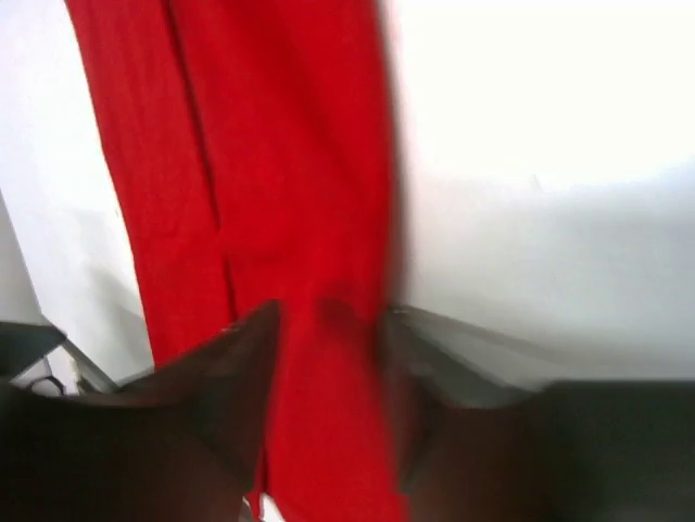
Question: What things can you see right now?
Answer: I can see a length of red cloth, a white surface behind it, my dark gripper fingers, and some dark and metallic parts at the left edge.

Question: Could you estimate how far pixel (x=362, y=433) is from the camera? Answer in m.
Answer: 0.175 m

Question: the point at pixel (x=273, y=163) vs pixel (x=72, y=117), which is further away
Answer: Pixel (x=72, y=117)

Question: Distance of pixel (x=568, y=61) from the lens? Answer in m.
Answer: 0.093 m

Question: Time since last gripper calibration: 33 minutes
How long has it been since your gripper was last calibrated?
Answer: It has been 33 minutes since my gripper was last calibrated.

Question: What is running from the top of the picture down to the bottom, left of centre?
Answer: It is a piece of red fabric, with a seam or fold running along it.

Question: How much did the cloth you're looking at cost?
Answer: I can't tell from the photo.

